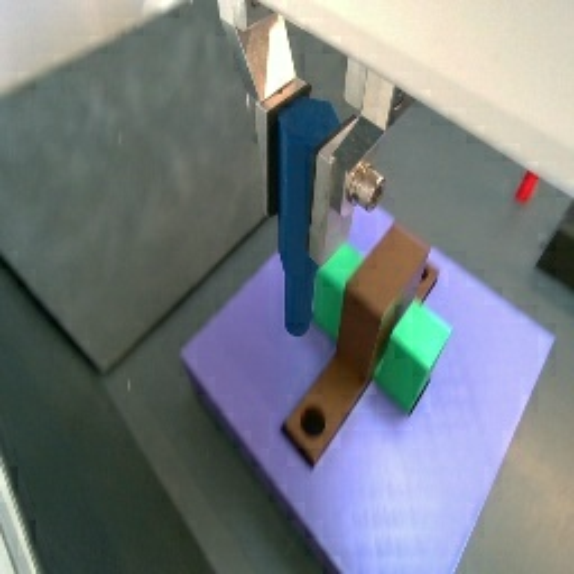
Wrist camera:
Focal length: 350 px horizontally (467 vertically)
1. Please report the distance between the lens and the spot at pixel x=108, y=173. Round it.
~35 centimeters.
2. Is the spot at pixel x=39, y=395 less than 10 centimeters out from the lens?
No.
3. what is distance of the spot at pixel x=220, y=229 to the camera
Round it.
~42 centimeters.
